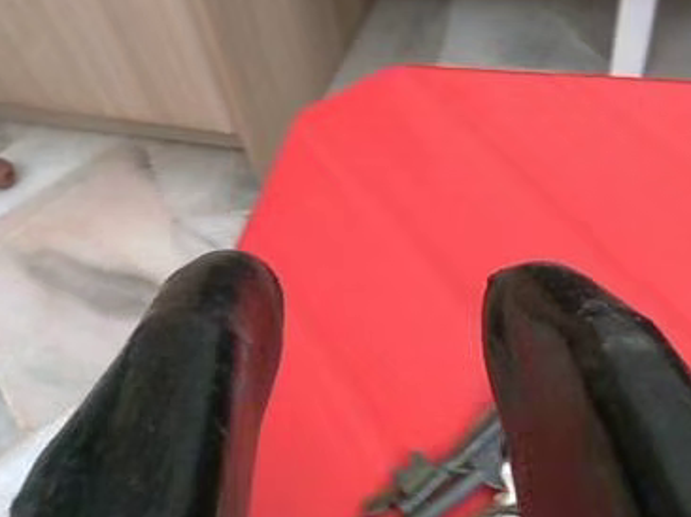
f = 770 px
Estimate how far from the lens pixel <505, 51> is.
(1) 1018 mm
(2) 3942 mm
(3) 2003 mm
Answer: 1
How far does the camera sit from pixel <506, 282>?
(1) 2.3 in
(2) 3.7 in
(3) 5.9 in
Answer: 2
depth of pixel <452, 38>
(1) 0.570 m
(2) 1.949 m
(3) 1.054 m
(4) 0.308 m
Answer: 3
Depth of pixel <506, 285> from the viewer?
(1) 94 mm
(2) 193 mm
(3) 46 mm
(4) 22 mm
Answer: 1
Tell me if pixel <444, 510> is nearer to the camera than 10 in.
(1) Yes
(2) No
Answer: 1
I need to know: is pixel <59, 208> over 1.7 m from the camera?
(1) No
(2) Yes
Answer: 1
